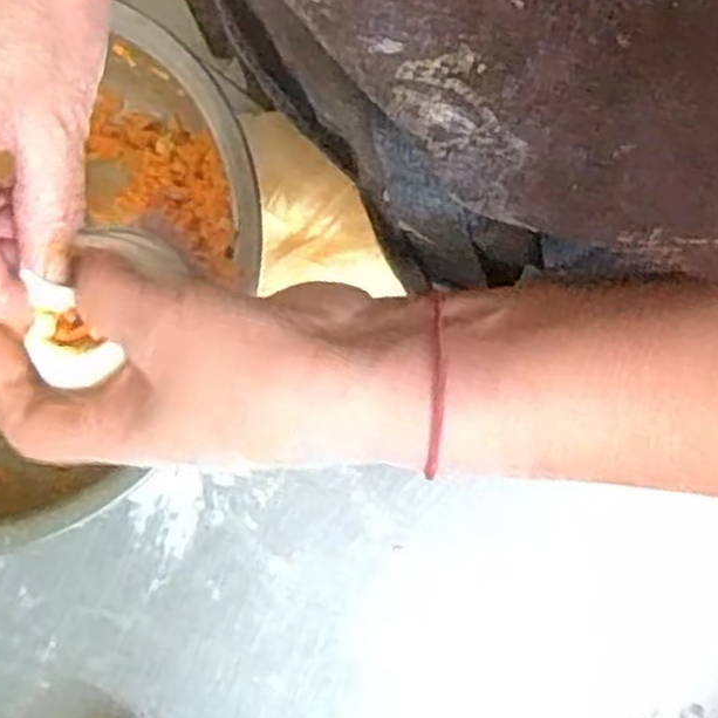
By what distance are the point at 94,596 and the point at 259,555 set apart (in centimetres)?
8.3

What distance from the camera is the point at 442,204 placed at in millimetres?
308

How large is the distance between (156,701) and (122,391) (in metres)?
0.238

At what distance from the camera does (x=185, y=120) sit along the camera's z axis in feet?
1.484

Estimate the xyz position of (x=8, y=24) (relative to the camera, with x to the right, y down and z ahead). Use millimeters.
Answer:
(-102, -99, 257)

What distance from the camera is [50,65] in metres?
0.269

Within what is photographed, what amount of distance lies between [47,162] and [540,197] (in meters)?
0.158

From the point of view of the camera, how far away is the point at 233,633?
0.478 meters

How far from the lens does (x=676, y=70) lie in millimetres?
163

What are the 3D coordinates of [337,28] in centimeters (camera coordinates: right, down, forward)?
(-0.5, -8.3, 21.7)

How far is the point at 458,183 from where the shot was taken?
233 mm

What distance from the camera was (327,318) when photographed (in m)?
0.271

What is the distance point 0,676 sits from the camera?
479 millimetres

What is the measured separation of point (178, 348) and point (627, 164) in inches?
5.48

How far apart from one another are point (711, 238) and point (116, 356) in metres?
0.187

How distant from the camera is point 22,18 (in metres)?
0.258

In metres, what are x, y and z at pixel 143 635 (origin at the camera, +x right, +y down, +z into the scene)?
(-0.104, 0.129, 0.478)
